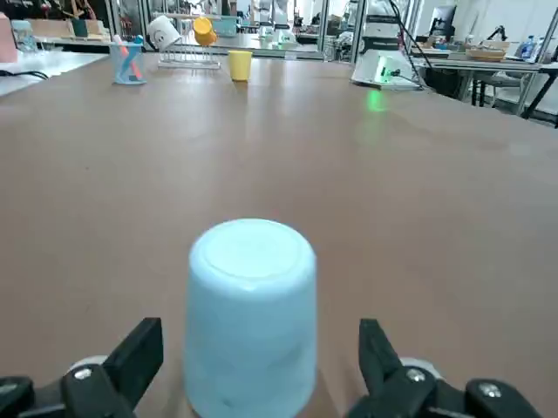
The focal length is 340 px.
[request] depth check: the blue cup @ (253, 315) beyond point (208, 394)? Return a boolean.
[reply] false
